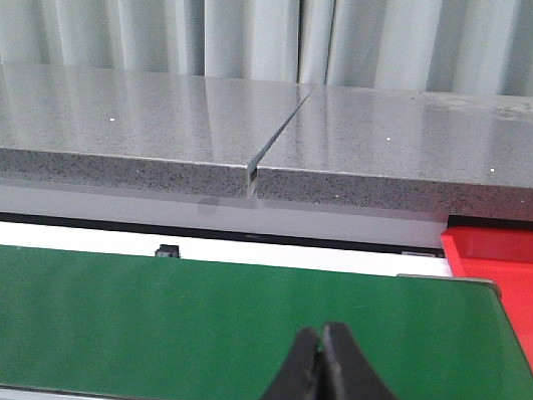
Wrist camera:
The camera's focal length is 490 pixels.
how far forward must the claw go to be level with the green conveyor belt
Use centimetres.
17.4 centimetres.
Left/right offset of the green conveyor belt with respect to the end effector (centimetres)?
Left: 12.1 centimetres.
